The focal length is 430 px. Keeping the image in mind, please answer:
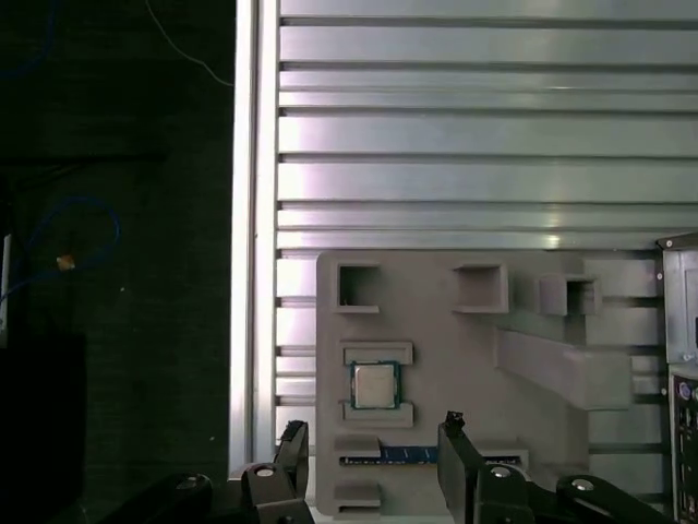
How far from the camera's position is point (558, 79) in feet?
1.201

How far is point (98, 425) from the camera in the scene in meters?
1.185

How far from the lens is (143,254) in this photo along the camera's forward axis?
1.212 m

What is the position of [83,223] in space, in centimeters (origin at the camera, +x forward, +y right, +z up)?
(121.9, -75.1, 12.7)

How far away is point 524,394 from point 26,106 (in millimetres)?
1503

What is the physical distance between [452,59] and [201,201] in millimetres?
986

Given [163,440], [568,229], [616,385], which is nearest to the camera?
[616,385]

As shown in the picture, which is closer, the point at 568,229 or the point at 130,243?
the point at 568,229

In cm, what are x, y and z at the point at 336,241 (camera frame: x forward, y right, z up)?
(36.0, -0.9, 2.2)

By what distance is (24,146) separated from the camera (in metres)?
1.228

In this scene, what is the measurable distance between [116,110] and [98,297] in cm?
53.8

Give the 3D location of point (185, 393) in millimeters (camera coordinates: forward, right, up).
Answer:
(1190, -447, -347)

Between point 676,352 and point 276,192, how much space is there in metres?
0.349

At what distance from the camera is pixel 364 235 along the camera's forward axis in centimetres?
36.0

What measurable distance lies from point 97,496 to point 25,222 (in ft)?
2.603

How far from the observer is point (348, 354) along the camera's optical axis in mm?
338

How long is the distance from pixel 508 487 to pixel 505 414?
26.5 cm

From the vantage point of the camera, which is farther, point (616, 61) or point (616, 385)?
point (616, 61)

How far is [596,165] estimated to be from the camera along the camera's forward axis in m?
0.363

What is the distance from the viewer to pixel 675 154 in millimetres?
363

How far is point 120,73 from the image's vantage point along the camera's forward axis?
4.073 ft

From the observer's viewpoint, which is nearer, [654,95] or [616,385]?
[616,385]

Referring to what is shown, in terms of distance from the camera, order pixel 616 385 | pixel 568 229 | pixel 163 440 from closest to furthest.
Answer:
pixel 616 385
pixel 568 229
pixel 163 440
